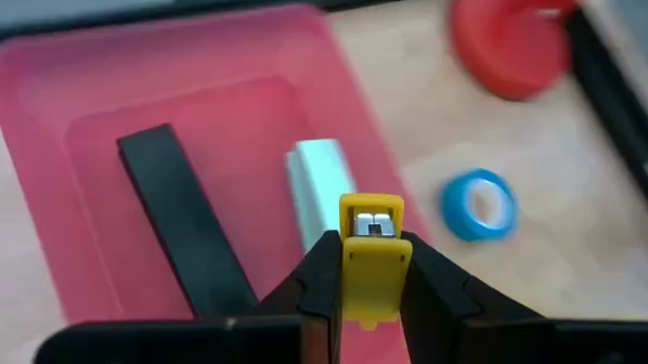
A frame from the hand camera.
**Am I right that pixel (423, 35) is closer to the camera than pixel (300, 128), or not?**
no

**Measure the straight-line distance from pixel (316, 94) to pixel (559, 258).**
28.2 centimeters

**What distance is pixel (559, 258) from the camera at?**
33.3 centimeters

**What's the front-to-back distance from pixel (316, 94) to pixel (552, 252), relative to the camera?**
5.9 centimeters

**Please tell me the depth of pixel (603, 244) as seen from the camera.**
35.8 centimeters

**Estimate how far from the lens pixel (640, 280) is.**
36.1 centimeters

